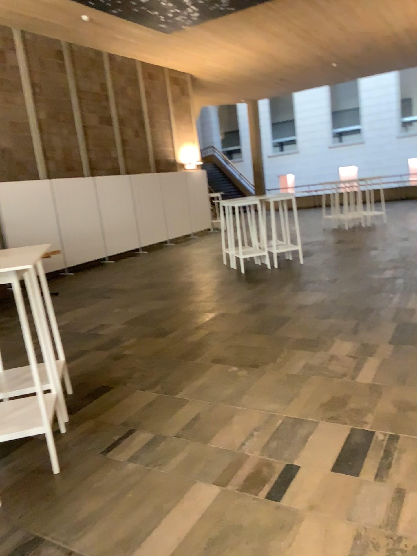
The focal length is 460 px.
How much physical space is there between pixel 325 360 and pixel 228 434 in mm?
1200

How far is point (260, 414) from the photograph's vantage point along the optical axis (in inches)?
114

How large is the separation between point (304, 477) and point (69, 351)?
2801mm

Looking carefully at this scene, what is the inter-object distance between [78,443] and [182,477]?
31.3 inches

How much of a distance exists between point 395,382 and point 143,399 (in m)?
1.74

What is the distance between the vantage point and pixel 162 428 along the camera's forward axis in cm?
288

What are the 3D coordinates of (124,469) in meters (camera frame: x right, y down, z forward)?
(-0.45, 1.07, 2.50)

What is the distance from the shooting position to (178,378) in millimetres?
3598

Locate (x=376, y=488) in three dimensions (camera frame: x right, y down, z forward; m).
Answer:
(0.77, 0.99, 2.11)

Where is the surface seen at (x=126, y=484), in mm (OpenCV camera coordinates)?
(-419, 1092, 2369)

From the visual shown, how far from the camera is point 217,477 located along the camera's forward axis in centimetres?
233

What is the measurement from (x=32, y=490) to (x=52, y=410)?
0.58 meters

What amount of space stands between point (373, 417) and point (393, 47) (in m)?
2.94

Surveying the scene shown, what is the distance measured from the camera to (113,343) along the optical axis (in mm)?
4527

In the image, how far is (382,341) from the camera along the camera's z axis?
381 cm

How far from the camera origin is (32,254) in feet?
9.22

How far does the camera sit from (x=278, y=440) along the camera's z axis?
2584 millimetres

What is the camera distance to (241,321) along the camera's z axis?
15.7ft
